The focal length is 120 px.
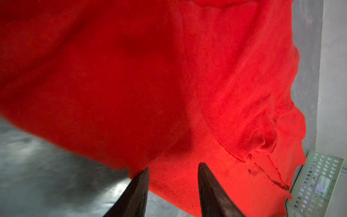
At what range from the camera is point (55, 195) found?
0.071 meters

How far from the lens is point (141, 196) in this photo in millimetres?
78

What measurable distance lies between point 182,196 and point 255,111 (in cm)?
13.0

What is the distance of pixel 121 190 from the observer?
0.092 m

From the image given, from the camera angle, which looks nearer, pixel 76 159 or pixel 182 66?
pixel 76 159

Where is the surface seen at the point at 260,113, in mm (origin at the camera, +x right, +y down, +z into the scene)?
(120, 12, 167)

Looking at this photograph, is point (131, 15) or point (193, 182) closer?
point (131, 15)

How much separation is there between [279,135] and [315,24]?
0.237 metres

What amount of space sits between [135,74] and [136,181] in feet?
0.210

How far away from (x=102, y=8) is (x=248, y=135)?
18.8cm

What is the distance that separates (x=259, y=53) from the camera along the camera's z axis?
0.143m

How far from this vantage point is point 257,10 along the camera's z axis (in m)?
0.121

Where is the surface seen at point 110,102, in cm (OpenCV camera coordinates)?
(-4.1, -0.1, 7.8)

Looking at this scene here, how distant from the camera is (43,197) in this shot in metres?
0.068

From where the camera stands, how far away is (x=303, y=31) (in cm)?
22.9

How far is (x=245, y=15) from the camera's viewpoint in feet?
0.384

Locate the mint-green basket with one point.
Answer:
[319, 180]

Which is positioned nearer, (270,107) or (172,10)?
(172,10)
